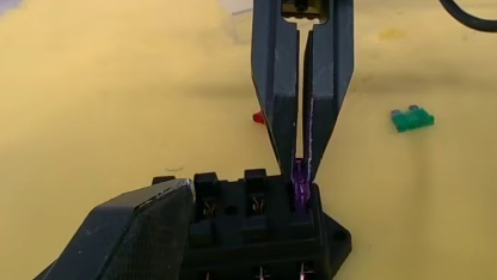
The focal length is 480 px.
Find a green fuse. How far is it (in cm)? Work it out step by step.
Pixel: (416, 119)
Endpoints: (393, 122), (429, 113)
Span in pixels = √((429 − 393)² + (122 − 113)²) = 37 px
Actual span ≈ 1.9 cm
Depth = focal length × actual span / span in pixels = 480 × 1.9 / 37 = 24.6 cm
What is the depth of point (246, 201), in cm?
16.4
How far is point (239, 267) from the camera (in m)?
0.156
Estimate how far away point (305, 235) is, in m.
0.154
